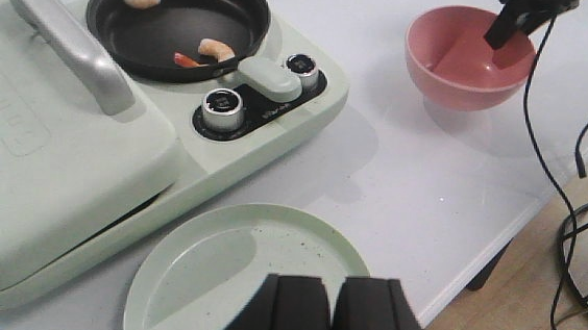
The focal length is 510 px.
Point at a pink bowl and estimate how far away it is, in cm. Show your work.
Pixel: (455, 69)
Edges: (406, 58), (533, 58)
Apparent size = 533 − 406 = 127 px
Actual size ≈ 13.3 cm
Depth = focal length × actual size ÷ apparent size = 510 × 13.3 ÷ 127 = 53.4 cm
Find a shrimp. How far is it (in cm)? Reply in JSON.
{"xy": [221, 51], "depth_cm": 48.2}
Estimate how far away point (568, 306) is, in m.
1.310
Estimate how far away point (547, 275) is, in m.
1.359
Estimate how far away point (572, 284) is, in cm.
131.3
